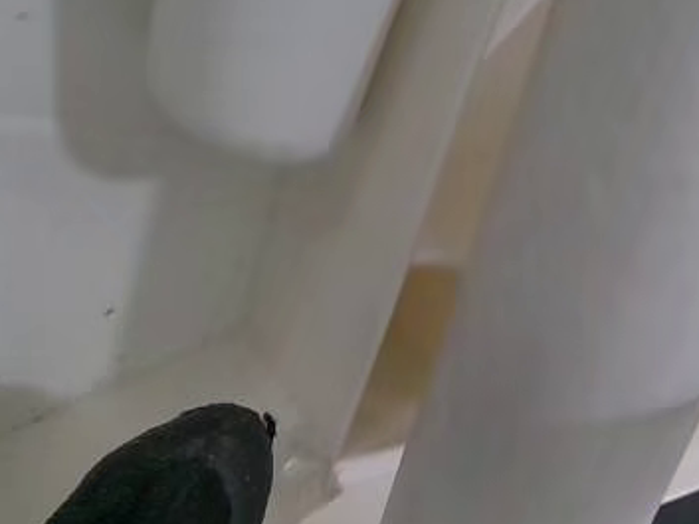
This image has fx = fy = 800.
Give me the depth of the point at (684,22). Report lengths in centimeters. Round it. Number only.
7
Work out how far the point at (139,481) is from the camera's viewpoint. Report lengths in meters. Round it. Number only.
0.08
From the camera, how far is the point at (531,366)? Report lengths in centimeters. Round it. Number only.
9
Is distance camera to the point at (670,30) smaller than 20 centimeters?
Yes
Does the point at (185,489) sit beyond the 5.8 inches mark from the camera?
No
